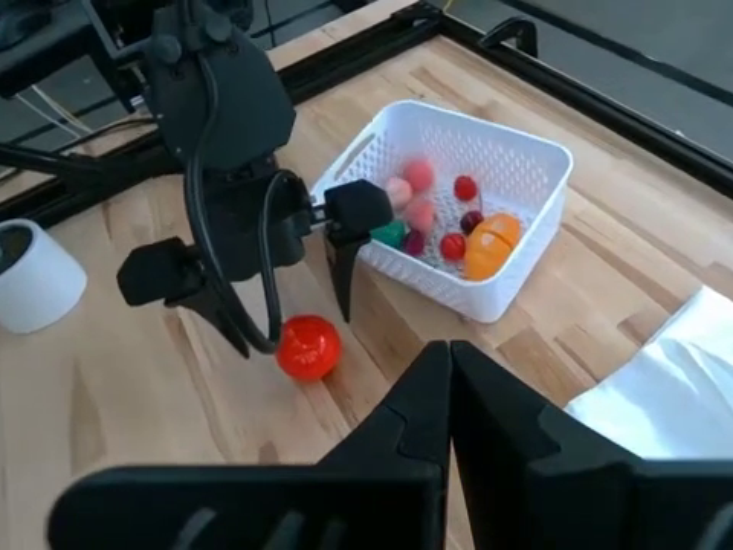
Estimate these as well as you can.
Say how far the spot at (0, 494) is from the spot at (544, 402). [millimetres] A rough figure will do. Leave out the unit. 510
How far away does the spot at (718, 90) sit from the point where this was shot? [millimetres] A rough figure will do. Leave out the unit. 1854
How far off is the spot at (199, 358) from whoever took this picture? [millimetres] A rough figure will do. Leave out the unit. 471
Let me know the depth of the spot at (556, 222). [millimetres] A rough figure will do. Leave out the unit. 437
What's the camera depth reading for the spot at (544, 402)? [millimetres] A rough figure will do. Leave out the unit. 73
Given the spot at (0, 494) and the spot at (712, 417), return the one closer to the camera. spot at (712, 417)
